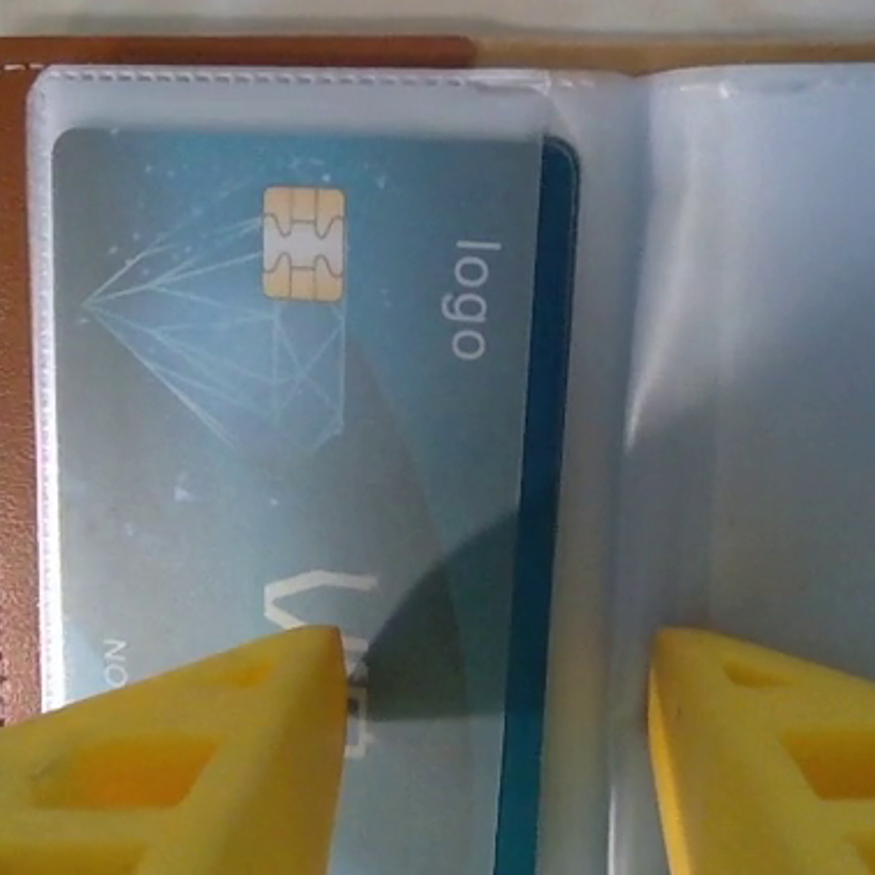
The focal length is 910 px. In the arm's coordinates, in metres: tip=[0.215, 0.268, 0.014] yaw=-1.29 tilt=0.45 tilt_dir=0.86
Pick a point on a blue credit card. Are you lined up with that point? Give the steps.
Blue credit card: at (313, 325)
Going straight down, the gripper lands at: (501, 673)
Error right in the picture ≈ -0.018 m
Error up in the picture ≈ 0.035 m
Picture right, in the arm's axes = (cos(yaw), sin(yaw)) = (cos(-1.29), sin(-1.29)) = (0.277, -0.961)
Picture up, in the arm's axes = (-sin(yaw), cos(yaw)) = (0.961, 0.277)
Move = error right · picture right + error up · picture up = -0.018 · (0.277, -0.961) + 0.035 · (0.961, 0.277) = (0.029, 0.027) m
New position = tip + move = (0.215, 0.268) + (0.029, 0.027) = (0.244, 0.295) m
Distance to move = √(0.029² + 0.027²) = 0.040 m
Lined up (within 0.02 m)? 0.040 ≥ 0.02, so no
